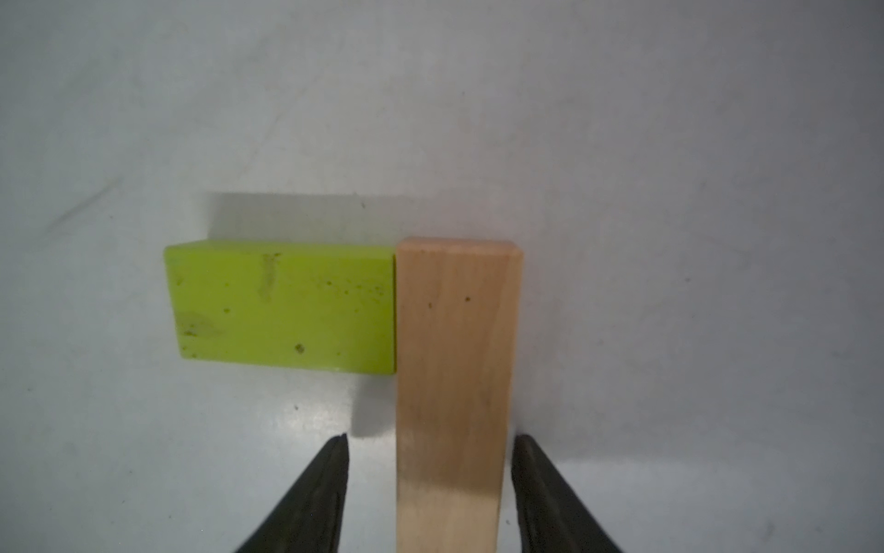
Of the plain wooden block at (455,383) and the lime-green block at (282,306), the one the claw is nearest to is the plain wooden block.
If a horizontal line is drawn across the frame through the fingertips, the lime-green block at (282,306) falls above it.
